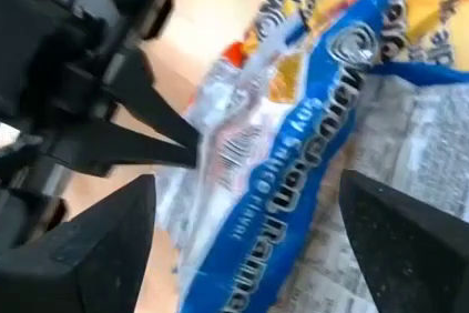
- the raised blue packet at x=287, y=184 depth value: 6 inches
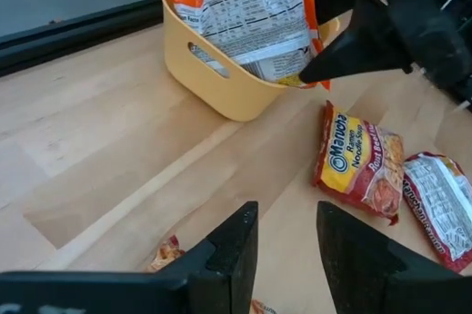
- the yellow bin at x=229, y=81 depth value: 11 inches
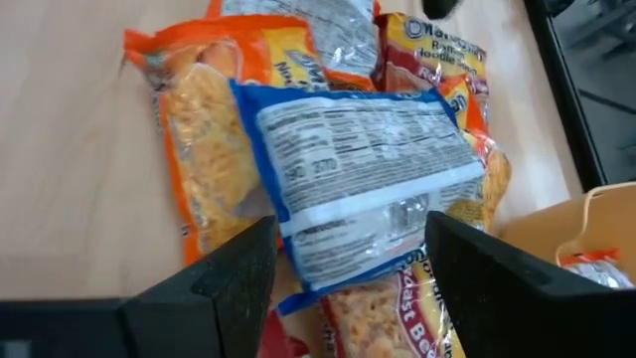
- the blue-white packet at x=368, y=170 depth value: 6 inches
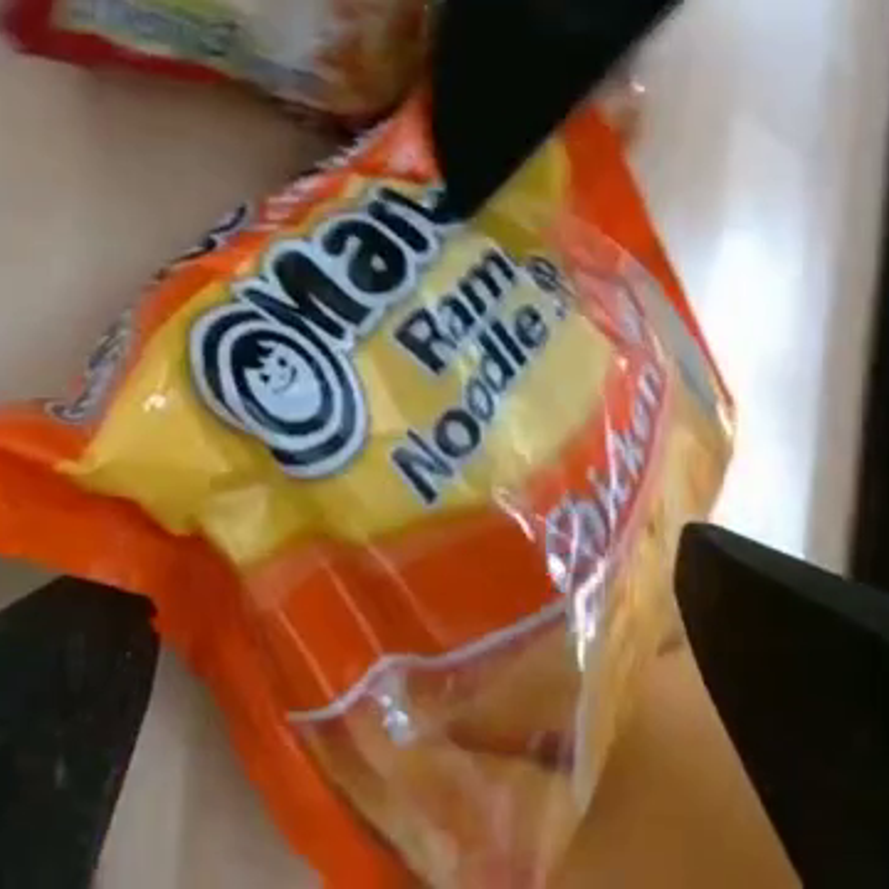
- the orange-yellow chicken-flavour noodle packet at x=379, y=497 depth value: 4 inches
